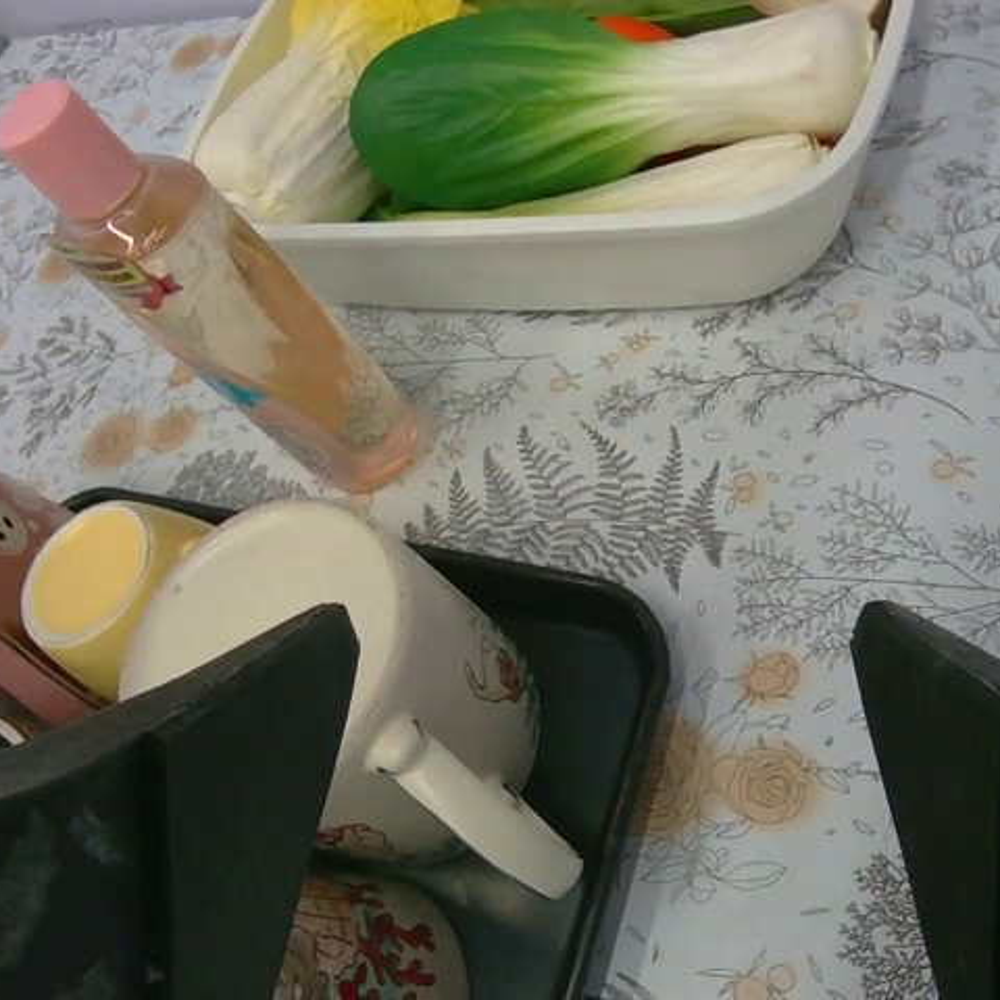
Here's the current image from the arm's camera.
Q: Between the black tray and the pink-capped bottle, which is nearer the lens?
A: the pink-capped bottle
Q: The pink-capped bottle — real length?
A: roughly 7.8 inches
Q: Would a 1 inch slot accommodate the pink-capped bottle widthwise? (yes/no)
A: no
